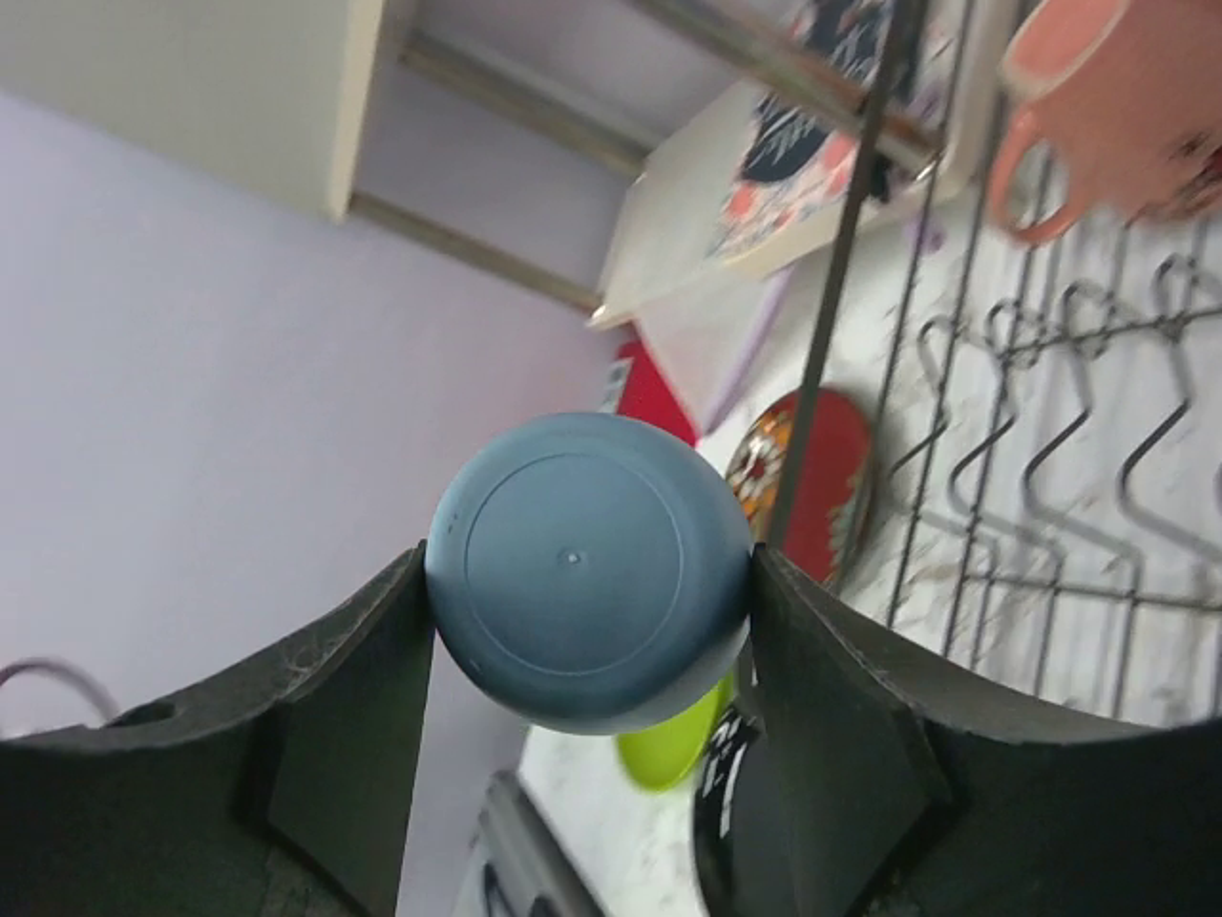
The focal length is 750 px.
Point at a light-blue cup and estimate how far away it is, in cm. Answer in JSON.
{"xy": [587, 554], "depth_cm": 12.6}
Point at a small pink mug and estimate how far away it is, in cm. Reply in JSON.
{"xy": [1114, 81], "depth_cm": 24.7}
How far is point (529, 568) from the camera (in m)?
0.13
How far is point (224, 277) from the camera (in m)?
0.72
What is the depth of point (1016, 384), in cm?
36.6
